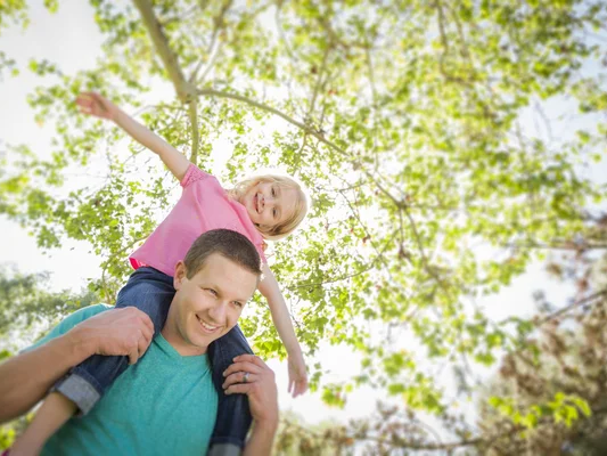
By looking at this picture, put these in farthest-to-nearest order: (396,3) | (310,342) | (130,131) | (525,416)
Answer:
(396,3)
(525,416)
(310,342)
(130,131)

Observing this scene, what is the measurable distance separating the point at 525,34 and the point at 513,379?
4729 millimetres

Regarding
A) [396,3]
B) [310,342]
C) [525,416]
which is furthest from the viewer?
[396,3]

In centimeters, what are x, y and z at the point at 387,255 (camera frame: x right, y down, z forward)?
(67, 22, 338)

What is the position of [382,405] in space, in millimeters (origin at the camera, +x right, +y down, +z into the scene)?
(752, 1699, 4061)

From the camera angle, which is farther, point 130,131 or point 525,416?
point 525,416

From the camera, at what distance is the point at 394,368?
4675mm

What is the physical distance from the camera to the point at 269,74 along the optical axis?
3977 millimetres

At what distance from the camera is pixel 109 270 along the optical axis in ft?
6.17

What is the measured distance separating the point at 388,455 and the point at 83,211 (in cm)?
352

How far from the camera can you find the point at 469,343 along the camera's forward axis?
5111 mm

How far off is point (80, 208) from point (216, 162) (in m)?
0.74

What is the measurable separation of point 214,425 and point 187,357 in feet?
0.83

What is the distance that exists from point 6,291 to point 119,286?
0.48 metres

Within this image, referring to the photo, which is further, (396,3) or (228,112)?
(396,3)

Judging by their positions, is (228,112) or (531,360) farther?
(531,360)

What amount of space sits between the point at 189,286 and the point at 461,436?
438 cm

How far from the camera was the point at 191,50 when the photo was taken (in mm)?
4872

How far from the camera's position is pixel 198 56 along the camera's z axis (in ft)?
15.3

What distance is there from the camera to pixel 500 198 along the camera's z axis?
637 cm

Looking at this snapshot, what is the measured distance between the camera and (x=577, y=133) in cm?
610

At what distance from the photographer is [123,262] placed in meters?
1.94

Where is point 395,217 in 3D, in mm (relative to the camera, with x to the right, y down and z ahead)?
(767, -90, 3528)
